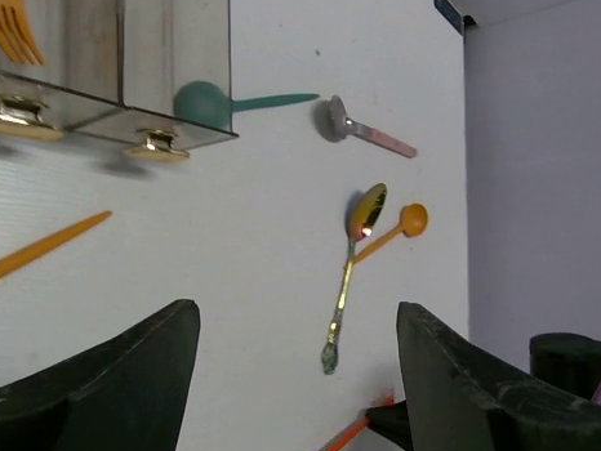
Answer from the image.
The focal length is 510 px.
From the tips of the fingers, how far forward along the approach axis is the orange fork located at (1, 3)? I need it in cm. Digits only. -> 19
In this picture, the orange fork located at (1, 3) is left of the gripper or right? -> left
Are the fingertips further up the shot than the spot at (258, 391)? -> yes
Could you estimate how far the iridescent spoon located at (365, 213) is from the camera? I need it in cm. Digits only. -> 52
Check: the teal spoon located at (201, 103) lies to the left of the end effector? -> yes
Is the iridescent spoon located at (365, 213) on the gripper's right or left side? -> right
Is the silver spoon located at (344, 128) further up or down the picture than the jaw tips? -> up
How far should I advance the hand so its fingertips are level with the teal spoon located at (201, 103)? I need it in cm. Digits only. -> 23
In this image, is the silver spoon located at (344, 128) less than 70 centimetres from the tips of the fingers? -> yes
